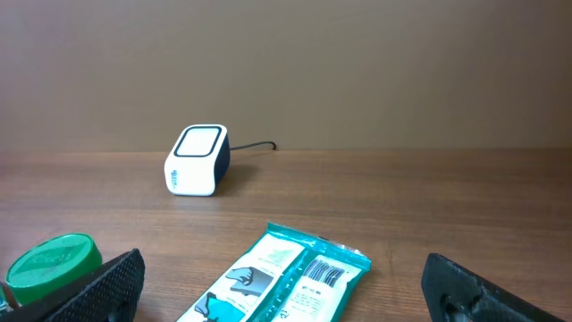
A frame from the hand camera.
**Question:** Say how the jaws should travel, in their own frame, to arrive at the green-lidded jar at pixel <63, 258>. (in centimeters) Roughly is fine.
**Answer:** 19 cm left, then 11 cm down, then 12 cm forward

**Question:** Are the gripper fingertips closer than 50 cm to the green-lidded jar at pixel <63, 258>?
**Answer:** Yes

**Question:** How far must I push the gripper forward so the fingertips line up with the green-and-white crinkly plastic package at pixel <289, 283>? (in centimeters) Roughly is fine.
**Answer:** 14 cm

